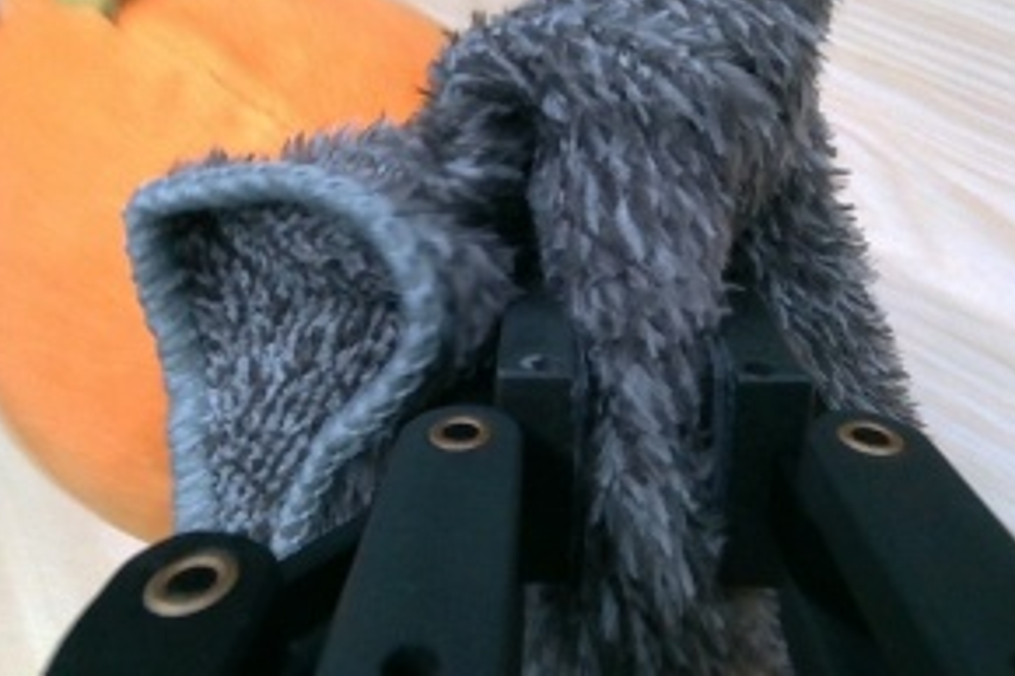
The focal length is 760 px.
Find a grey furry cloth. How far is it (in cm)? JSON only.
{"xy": [610, 159], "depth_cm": 7.9}
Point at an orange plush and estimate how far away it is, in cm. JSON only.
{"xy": [155, 54], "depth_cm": 12.5}
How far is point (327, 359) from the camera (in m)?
0.087
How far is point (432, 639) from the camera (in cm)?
4.7
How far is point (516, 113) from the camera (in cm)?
8.6
